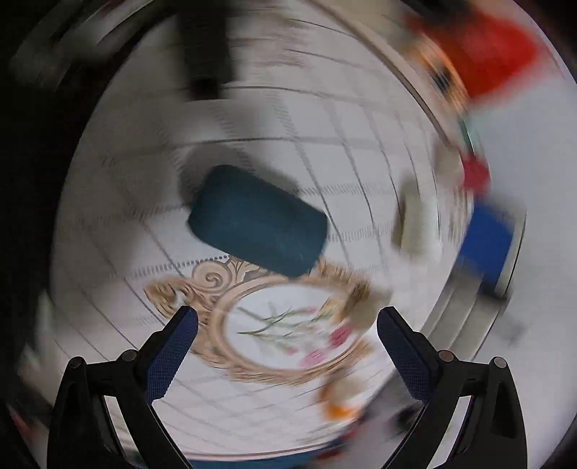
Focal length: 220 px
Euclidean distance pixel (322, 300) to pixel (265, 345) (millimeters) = 95
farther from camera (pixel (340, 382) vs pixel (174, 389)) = pixel (340, 382)
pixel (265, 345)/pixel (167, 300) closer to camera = pixel (167, 300)
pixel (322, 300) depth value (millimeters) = 281
